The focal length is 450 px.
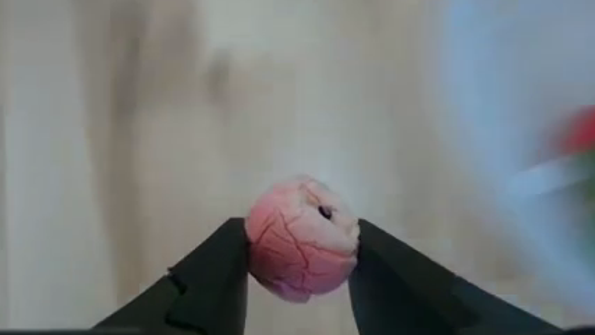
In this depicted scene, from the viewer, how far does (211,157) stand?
23.8 cm

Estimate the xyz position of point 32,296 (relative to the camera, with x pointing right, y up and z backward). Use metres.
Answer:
(-0.130, -0.064, -0.211)

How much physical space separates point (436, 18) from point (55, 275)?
240 millimetres

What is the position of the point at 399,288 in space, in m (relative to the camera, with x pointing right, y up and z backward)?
(0.016, -0.020, -0.076)

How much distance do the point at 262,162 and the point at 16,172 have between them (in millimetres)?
130

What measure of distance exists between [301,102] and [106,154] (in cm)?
10.9

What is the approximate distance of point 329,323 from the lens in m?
0.225

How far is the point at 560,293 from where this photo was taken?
214 mm

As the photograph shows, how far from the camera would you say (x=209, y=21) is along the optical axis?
10.08 inches

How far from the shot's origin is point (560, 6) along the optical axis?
9.83 inches

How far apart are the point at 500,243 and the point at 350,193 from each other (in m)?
0.074

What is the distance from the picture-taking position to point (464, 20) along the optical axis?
248mm

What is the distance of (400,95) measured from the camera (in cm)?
25.0

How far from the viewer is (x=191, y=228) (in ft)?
0.747

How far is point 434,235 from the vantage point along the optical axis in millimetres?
235

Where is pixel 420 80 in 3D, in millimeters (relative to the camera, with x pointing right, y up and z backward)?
(65, 47, -247)

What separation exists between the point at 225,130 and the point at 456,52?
129 millimetres
